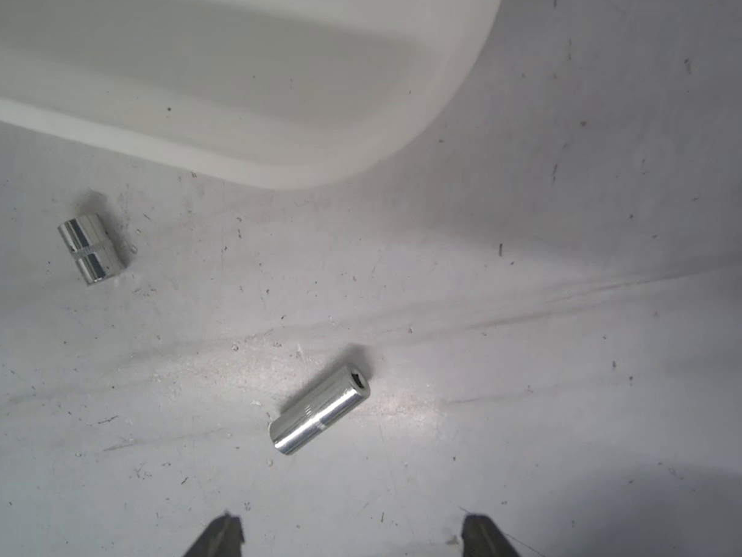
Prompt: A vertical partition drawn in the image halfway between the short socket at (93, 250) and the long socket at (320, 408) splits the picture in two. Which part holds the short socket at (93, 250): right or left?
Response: Left

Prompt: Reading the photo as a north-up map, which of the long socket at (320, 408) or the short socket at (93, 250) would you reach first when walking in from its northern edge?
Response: The short socket

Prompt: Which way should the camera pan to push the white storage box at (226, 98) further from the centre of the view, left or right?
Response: Right

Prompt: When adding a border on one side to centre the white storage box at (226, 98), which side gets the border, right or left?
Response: Left

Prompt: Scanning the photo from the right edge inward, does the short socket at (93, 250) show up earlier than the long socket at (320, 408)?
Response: No

